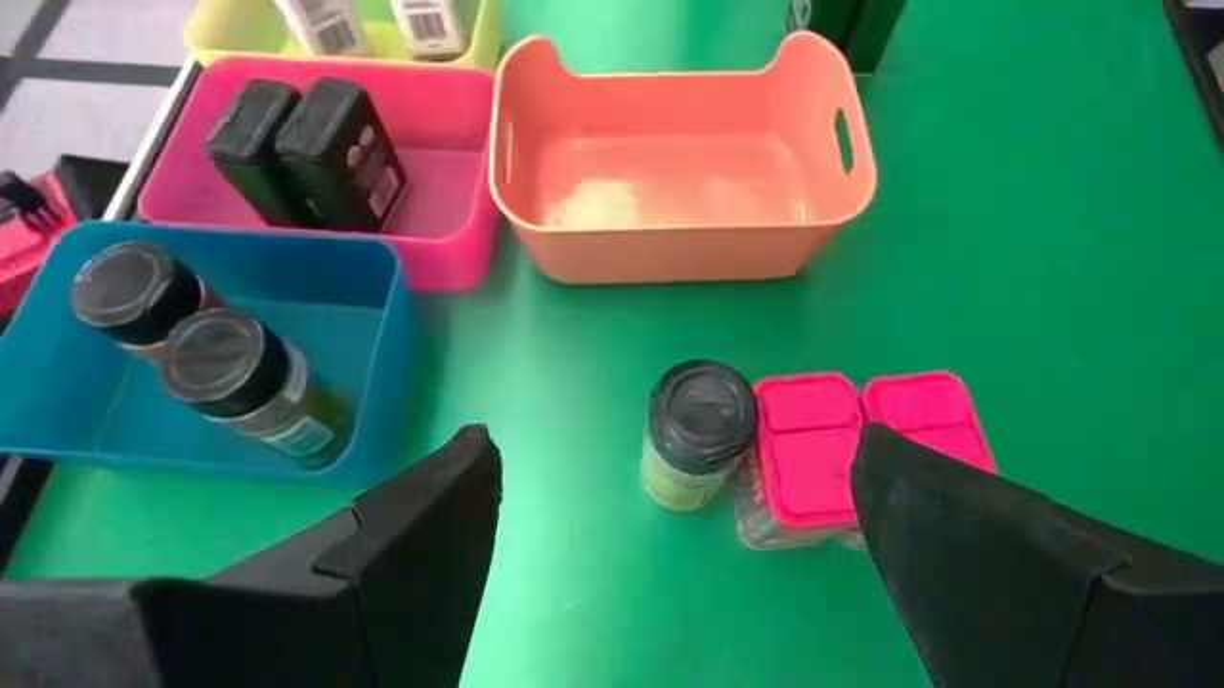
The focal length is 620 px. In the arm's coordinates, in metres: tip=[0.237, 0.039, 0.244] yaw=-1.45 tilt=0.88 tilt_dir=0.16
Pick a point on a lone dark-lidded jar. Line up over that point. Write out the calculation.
Lone dark-lidded jar: at (699, 438)
Spot straight below the gripper: (659, 626)
Error right in the picture ≈ 0.016 m
Error up in the picture ≈ 0.056 m
Picture right, in the arm's axes = (cos(yaw), sin(yaw)) = (cos(-1.45), sin(-1.45)) = (0.121, -0.993)
Picture up, in the arm's axes = (-sin(yaw), cos(yaw)) = (0.993, 0.121)
Move = error right · picture right + error up · picture up = 0.016 · (0.121, -0.993) + 0.056 · (0.993, 0.121) = (0.058, -0.009) m
Target = tip + move = (0.237, 0.039) + (0.058, -0.009) = (0.295, 0.030) m
Distance to move = √(0.058² + (-0.009)²) = 0.059 m
Lined up before the move (within 0.02 m)? 0.059 ≥ 0.02, so no
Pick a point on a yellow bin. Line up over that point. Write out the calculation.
Yellow bin: at (479, 29)
Spot straight below the gripper: (659, 626)
Error right in the picture ≈ -0.106 m
Error up in the picture ≈ 0.340 m
Picture right, in the arm's axes = (cos(yaw), sin(yaw)) = (cos(-1.45), sin(-1.45)) = (0.121, -0.993)
Picture up, in the arm's axes = (-sin(yaw), cos(yaw)) = (0.993, 0.121)
Move = error right · picture right + error up · picture up = -0.106 · (0.121, -0.993) + 0.340 · (0.993, 0.121) = (0.325, 0.146) m
Target = tip + move = (0.237, 0.039) + (0.325, 0.146) = (0.562, 0.185) m
Distance to move = √(0.325² + 0.146²) = 0.356 m
Lined up before the move (within 0.02 m)? 0.356 ≥ 0.02, so no
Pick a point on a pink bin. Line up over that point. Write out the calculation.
Pink bin: at (431, 192)
Spot straight below the gripper: (659, 626)
Error right in the picture ≈ -0.148 m
Error up in the picture ≈ 0.270 m
Picture right, in the arm's axes = (cos(yaw), sin(yaw)) = (cos(-1.45), sin(-1.45)) = (0.121, -0.993)
Picture up, in the arm's axes = (-sin(yaw), cos(yaw)) = (0.993, 0.121)
Move = error right · picture right + error up · picture up = -0.148 · (0.121, -0.993) + 0.270 · (0.993, 0.121) = (0.250, 0.180) m
Target = tip + move = (0.237, 0.039) + (0.250, 0.180) = (0.487, 0.219) m
Distance to move = √(0.250² + 0.180²) = 0.308 m
Lined up before the move (within 0.02 m)? 0.308 ≥ 0.02, so no
